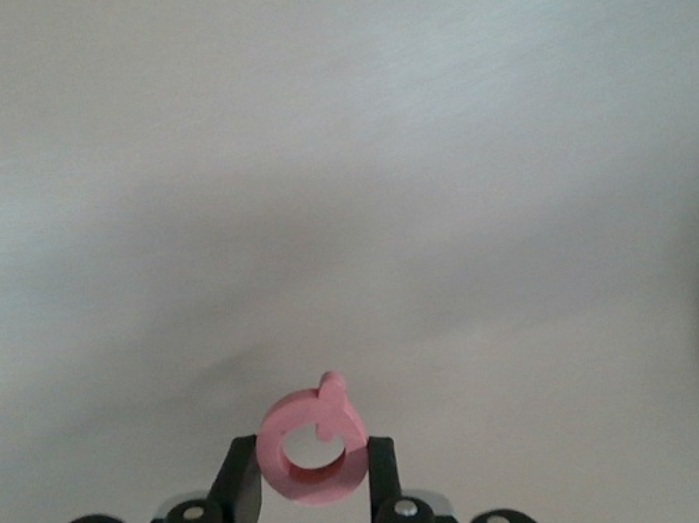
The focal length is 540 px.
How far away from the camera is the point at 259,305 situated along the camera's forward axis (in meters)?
0.244

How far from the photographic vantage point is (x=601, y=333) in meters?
0.253

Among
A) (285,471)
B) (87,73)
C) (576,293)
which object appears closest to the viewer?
(285,471)

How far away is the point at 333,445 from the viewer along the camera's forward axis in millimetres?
259

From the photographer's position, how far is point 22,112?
0.222 m

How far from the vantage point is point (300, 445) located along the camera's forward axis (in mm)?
258

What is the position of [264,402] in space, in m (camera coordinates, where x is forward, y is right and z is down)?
(0.253, -0.041, 0.067)

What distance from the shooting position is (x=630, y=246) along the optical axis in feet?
0.803

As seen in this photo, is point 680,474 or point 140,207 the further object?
point 680,474

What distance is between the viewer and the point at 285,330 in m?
0.246

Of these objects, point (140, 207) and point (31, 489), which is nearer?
point (140, 207)

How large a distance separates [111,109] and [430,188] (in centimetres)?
14.0

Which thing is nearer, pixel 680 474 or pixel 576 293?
pixel 576 293

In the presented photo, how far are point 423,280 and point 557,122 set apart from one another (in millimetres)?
90

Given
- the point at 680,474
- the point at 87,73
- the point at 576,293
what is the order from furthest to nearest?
1. the point at 680,474
2. the point at 576,293
3. the point at 87,73

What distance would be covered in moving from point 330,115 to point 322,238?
5.3cm

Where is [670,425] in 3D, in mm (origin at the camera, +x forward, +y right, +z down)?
(265, 161, 82)

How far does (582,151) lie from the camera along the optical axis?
0.235 m

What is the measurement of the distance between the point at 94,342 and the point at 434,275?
0.159m

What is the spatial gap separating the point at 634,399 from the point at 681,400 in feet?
0.079

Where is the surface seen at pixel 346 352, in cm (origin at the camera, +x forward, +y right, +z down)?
(25.0, -0.2, 4.3)

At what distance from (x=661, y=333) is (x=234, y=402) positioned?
0.677 feet

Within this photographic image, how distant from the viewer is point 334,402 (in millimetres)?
146
